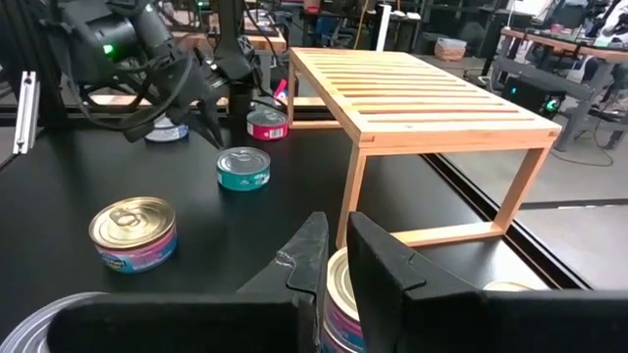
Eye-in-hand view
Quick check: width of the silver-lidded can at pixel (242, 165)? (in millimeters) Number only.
78

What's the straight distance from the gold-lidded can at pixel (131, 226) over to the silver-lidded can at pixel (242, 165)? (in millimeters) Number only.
187

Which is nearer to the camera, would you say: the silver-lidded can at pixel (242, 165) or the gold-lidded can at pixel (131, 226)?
gold-lidded can

